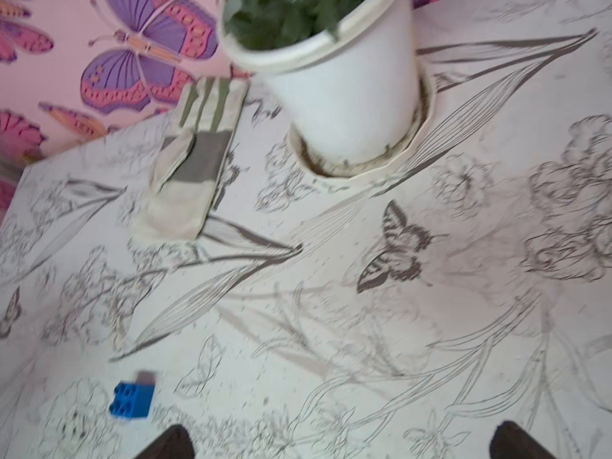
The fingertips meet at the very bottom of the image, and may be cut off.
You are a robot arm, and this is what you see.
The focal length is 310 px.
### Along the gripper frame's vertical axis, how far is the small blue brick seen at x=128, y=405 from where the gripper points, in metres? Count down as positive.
0.176

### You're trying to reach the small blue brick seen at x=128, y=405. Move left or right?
left

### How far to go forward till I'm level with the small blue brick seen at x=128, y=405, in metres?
0.161

